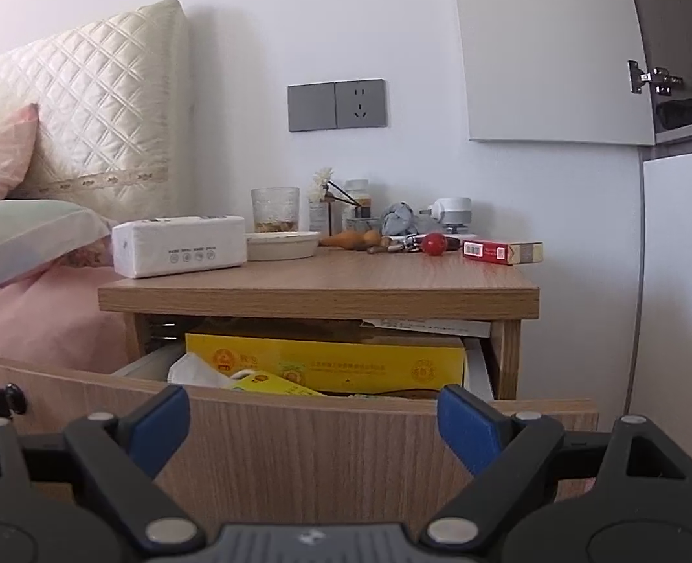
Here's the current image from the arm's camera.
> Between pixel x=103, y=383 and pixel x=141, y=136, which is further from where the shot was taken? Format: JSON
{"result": "pixel x=141, y=136"}
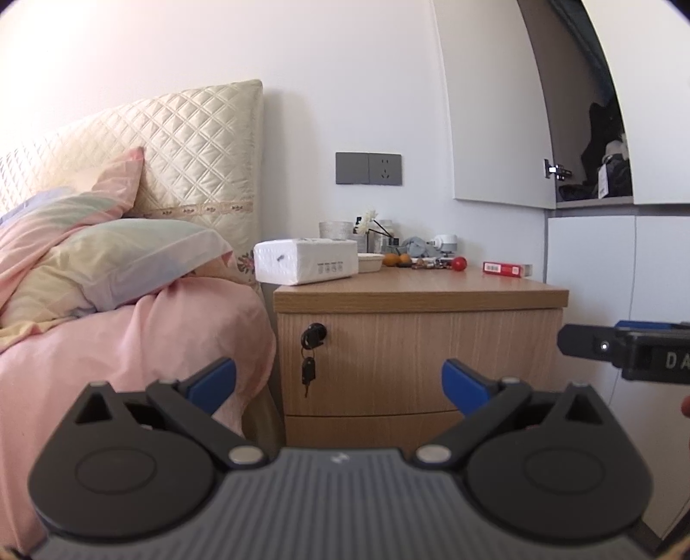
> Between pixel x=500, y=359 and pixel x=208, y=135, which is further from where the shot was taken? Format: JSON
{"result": "pixel x=208, y=135"}
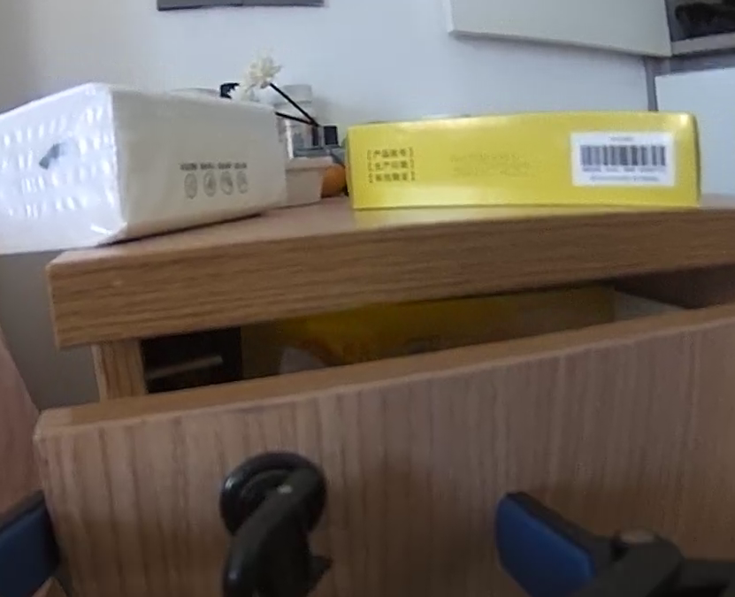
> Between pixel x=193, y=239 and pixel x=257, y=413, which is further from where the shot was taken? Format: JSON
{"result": "pixel x=193, y=239"}
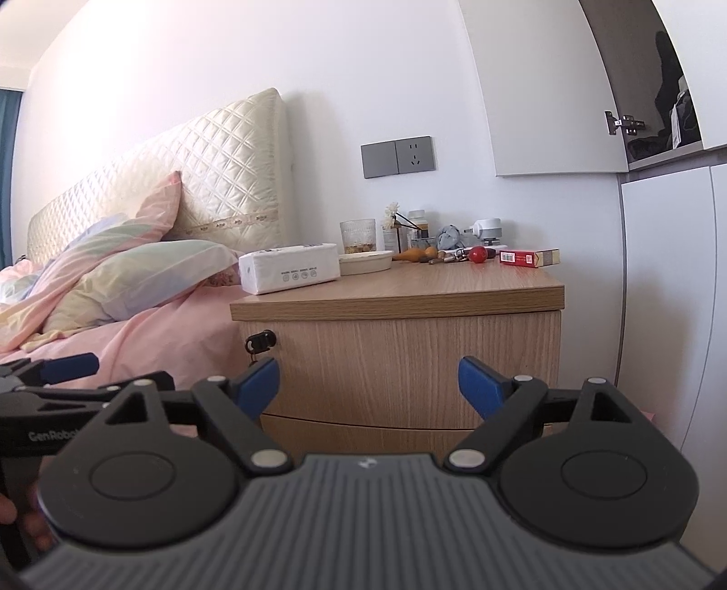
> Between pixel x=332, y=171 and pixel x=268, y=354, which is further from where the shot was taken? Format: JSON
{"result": "pixel x=332, y=171"}
